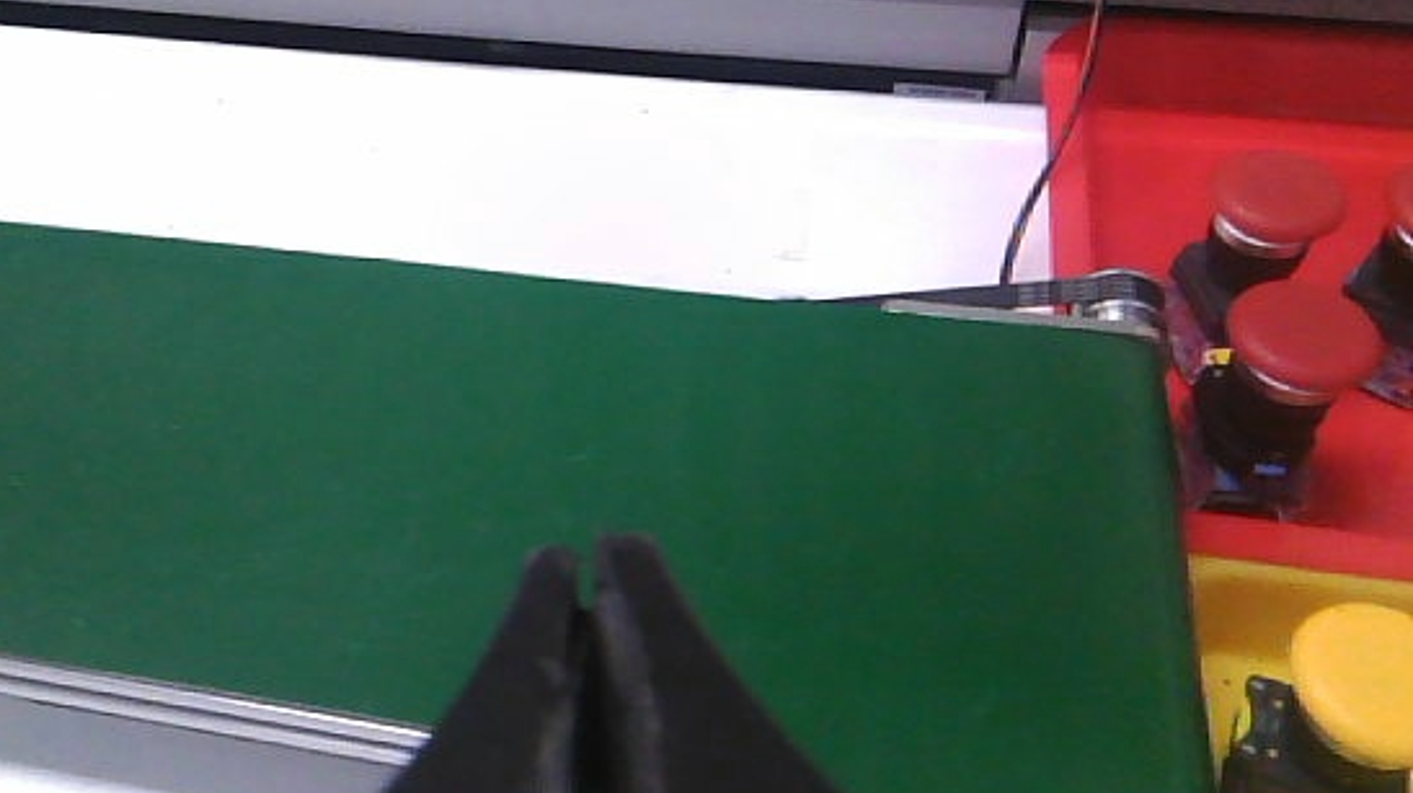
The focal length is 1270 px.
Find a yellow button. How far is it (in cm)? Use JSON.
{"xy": [1352, 649], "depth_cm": 28.5}
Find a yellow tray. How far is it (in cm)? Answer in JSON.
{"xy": [1248, 603], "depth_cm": 35.5}
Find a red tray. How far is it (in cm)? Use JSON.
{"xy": [1186, 91], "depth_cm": 51.6}
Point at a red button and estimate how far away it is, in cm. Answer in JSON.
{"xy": [1300, 337], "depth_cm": 34.5}
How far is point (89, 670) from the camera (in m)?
0.315
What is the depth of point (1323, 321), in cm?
34.7
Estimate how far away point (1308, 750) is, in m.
0.295
